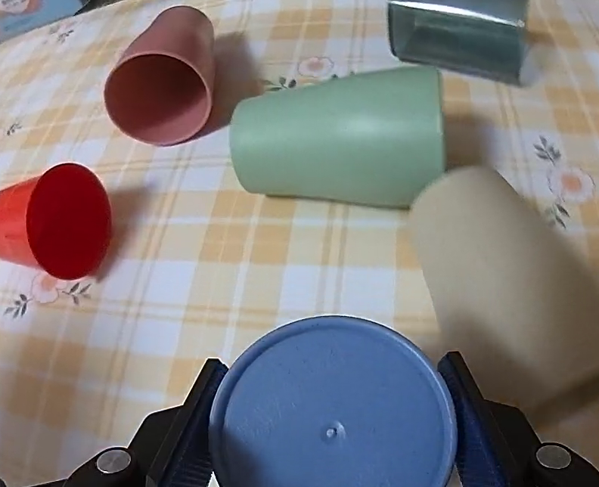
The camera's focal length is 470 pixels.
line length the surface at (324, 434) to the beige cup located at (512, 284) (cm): 9.7
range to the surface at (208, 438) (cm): 9.2
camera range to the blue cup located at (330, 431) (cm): 8.8
